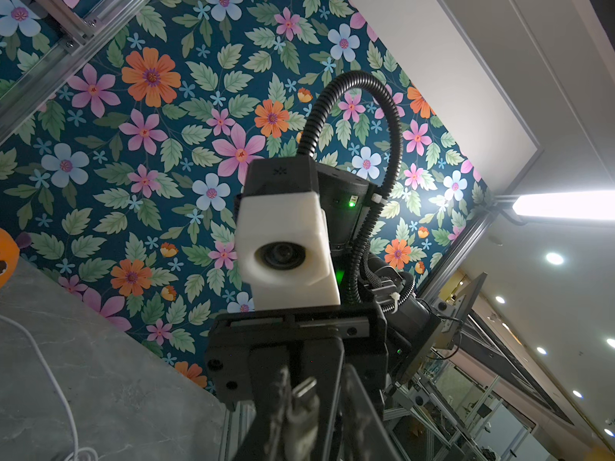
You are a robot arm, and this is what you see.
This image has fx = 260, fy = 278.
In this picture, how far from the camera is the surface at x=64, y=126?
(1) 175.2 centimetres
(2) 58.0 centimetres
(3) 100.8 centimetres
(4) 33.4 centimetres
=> (2) 58.0 centimetres
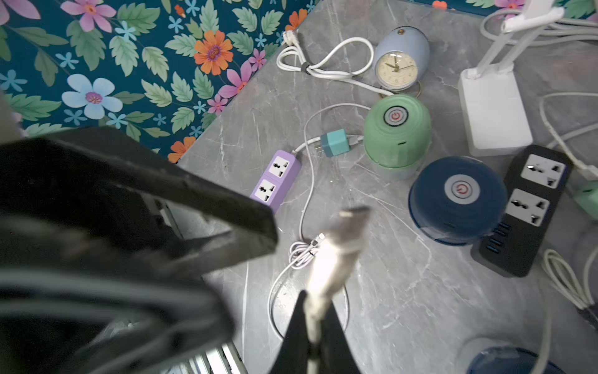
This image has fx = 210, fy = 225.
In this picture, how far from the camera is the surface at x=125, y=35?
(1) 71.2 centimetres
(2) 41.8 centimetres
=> (2) 41.8 centimetres
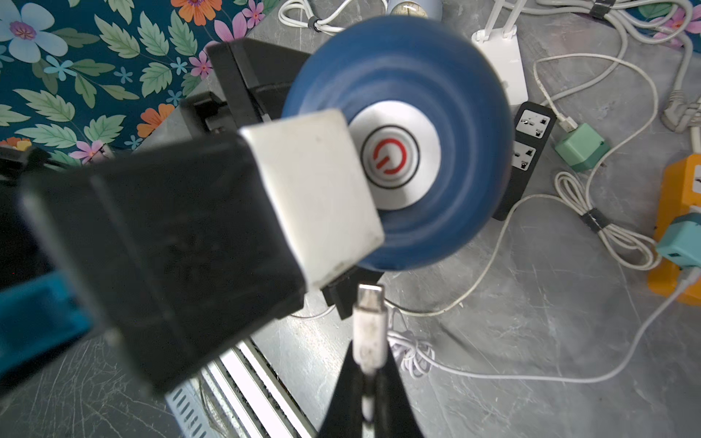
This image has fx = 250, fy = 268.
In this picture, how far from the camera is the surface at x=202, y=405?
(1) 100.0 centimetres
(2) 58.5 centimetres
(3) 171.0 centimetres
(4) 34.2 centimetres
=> (4) 34.2 centimetres
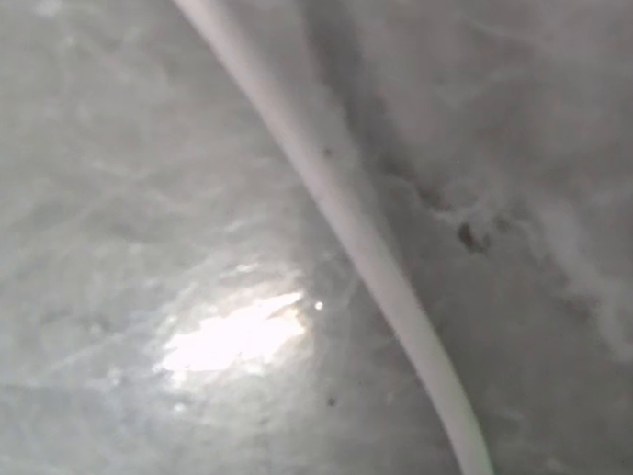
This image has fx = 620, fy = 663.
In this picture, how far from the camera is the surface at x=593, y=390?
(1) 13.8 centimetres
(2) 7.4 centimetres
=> (2) 7.4 centimetres
